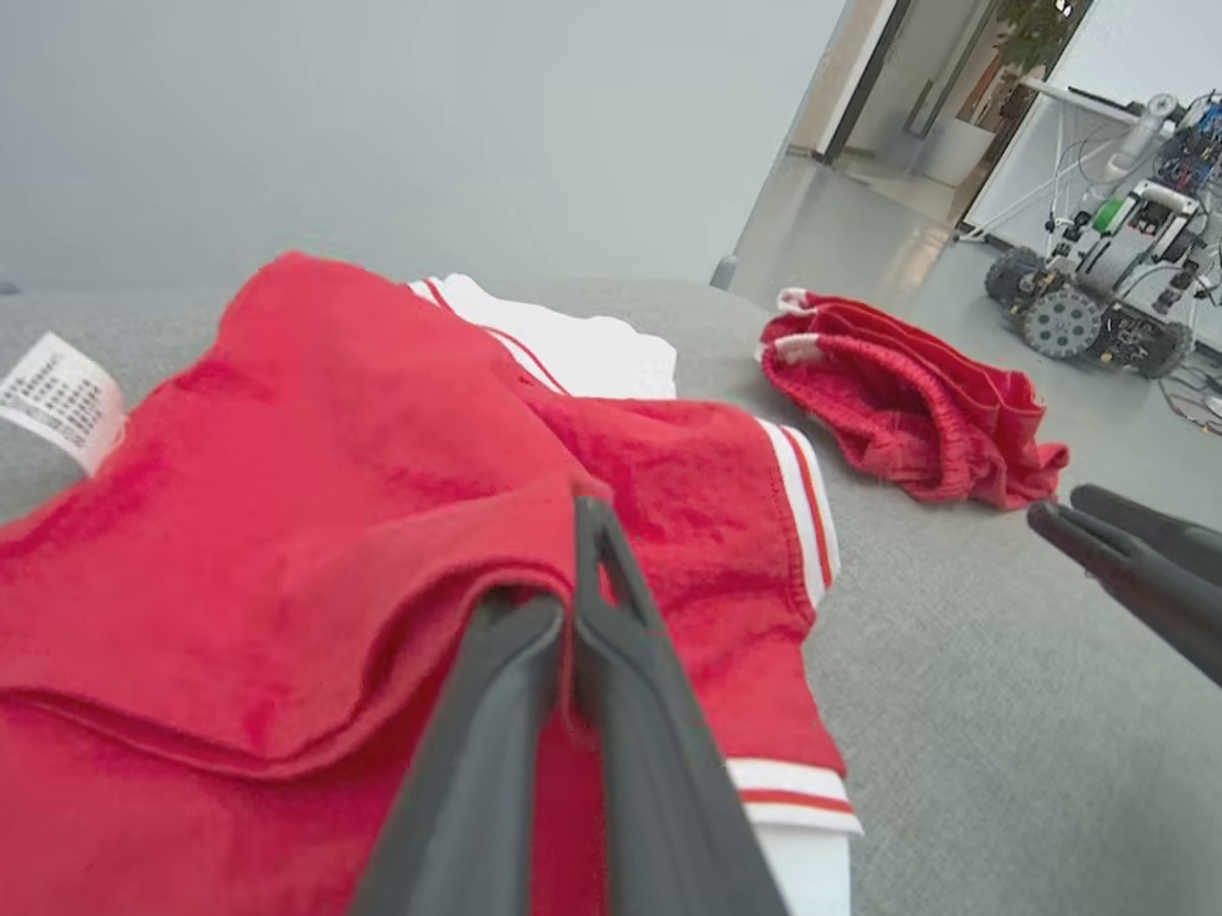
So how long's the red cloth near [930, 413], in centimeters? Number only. 16.8
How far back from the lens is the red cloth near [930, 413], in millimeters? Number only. 344
